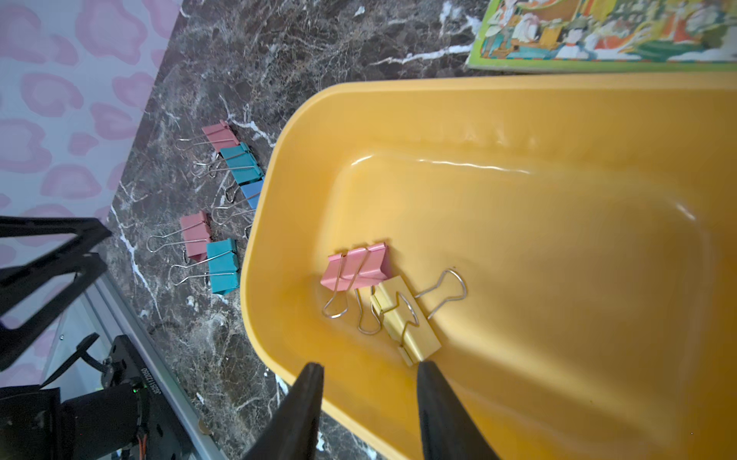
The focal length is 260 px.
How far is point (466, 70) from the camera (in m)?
0.188
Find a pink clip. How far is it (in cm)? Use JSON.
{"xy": [374, 270], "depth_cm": 17.4}
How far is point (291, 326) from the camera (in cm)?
17.9
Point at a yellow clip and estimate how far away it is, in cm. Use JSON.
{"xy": [392, 299], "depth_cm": 16.9}
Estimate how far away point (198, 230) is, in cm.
29.8
